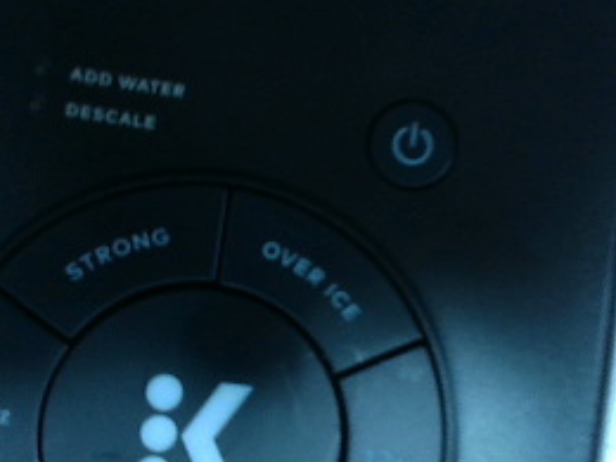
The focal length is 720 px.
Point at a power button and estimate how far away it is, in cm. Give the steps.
Pixel: (411, 138)
Edges: (370, 145), (453, 145)
Span in pixels = 453 - 370 = 83 px
Physical span: about 1.1 cm
Depth = focal length * physical span / span in pixels = 720 * 1.1 / 83 = 9.5 cm
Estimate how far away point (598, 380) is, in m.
0.101
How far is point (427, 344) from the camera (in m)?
0.098
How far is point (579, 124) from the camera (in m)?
0.101
